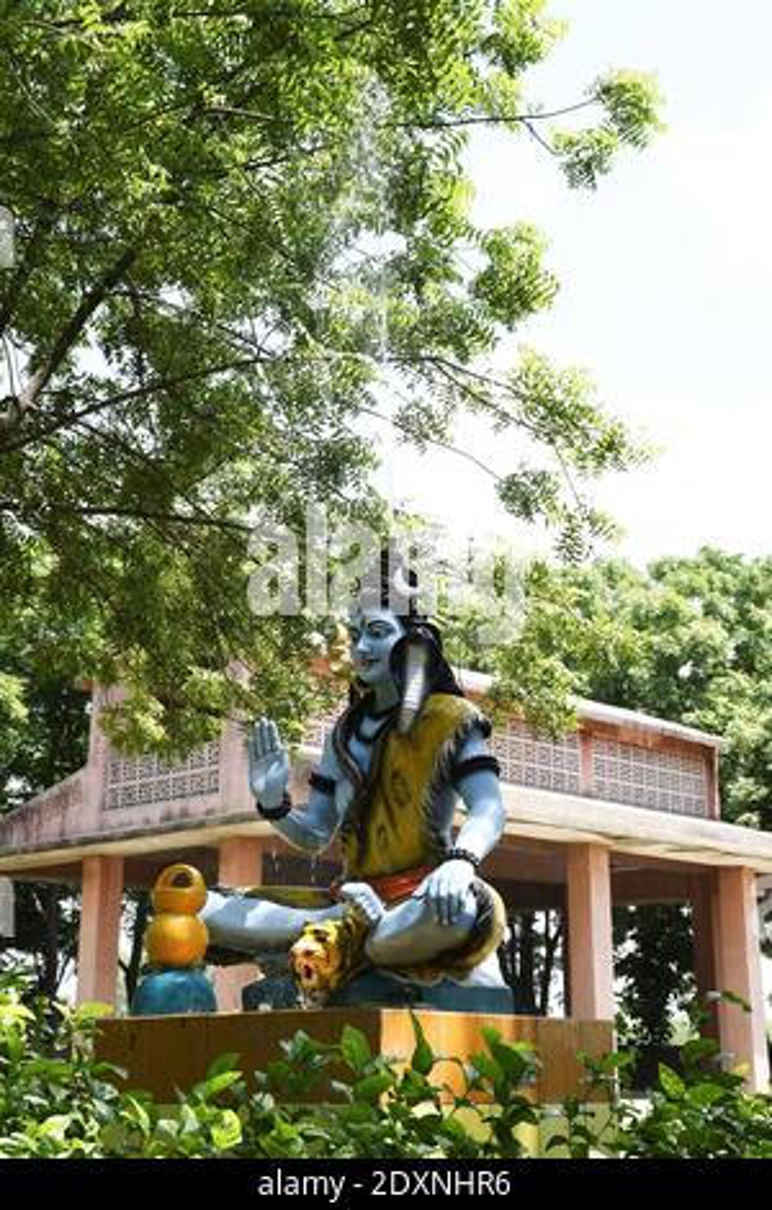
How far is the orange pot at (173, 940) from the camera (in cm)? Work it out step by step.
Endpoints: (145, 940), (208, 940)
Actual size ≈ 23.2 cm
Size in pixels = 208 - 145 = 63 px
Focal length ≈ 1380 px
Distance from the camera = focal length * actual size / size in pixels = 1380 * 23.2 / 63 = 508.2 cm
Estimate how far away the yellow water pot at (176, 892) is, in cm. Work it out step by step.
Endpoints: (152, 890), (207, 890)
Actual size ≈ 20.5 cm
Size in pixels = 207 - 152 = 55 px
Distance from the camera = focal length * actual size / size in pixels = 1380 * 20.5 / 55 = 514.4 cm
